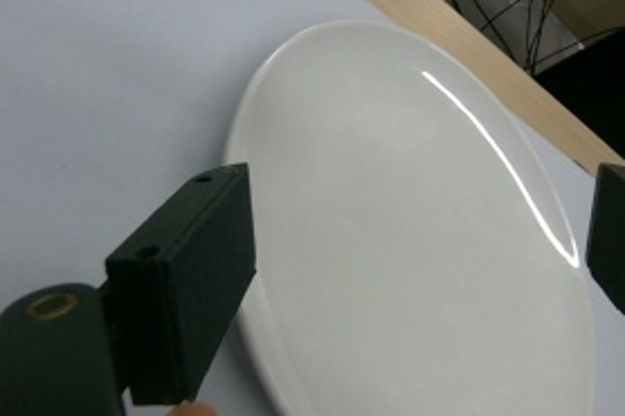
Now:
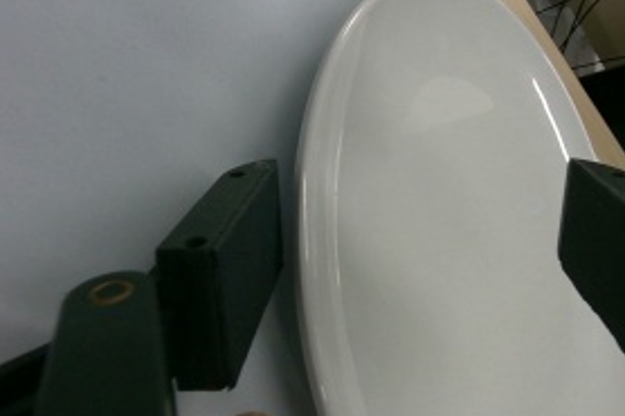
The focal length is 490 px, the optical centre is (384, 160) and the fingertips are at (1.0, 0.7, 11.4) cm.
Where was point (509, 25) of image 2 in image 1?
[432, 57]
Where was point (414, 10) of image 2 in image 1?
[328, 49]
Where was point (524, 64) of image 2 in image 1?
[453, 91]
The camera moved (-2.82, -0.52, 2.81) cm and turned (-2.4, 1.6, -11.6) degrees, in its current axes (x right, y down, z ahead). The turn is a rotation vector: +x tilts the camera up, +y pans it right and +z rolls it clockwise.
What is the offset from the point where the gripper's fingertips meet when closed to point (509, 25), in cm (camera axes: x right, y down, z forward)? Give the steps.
Match in image 1: (432, 57)
Lens distortion: small
Without the rotation = (432, 57) rotated by (2.4, -1.6, 11.6) degrees = (441, 46)
Disparity in x = 441 - 509 = -68 px
Pixels from centre = 441 - 384 = 57 px
Depth = (focal length × move right - pixels from centre × move ahead) / disparity = (490 × (-2.82) - 57 × 2.81) / (-68) = (-1381.8 - 160.17) / (-68) = -1541.97 / (-68) = 22.7 cm
Right of the camera = (x - centre x) × depth / focal length = (509 - 384) × 22.7 / 490 = 5.8 cm
Down from the camera = (y - centre y) × depth / focal length = (25 - 160) × 22.7 / 490 = -6.3 cm
From the fingertips = (right, down, depth) - fingertips = (5.8, -6.3, 22.7) - (1.0, 0.7, 11.4) = (4.8, -7.0, 11.3) cm
Between the fingers? no
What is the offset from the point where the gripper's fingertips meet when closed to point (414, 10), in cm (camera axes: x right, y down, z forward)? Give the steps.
Match in image 1: (328, 49)
Lens distortion: small
Without the rotation = (328, 49) rotated by (2.4, -1.6, 11.6) degrees = (339, 16)
Disparity in x = 339 - 414 = -75 px
Pixels from centre = 339 - 384 = -45 px
Depth = (focal length × move right - pixels from centre × move ahead) / disparity = (490 × (-2.82) - (-45) × 2.81) / (-75) = (-1381.8 - (-126.45)) / (-75) = -1255.35 / (-75) = 16.7 cm
Right of the camera = (x - centre x) × depth / focal length = (414 - 384) × 16.7 / 490 = 1.0 cm
Down from the camera = (y - centre y) × depth / focal length = (10 - 160) × 16.7 / 490 = -5.1 cm
From the fingertips = (right, down, depth) - fingertips = (1.0, -5.1, 16.7) - (1.0, 0.7, 11.4) = (0.0, -5.8, 5.3) cm
Between the fingers? no
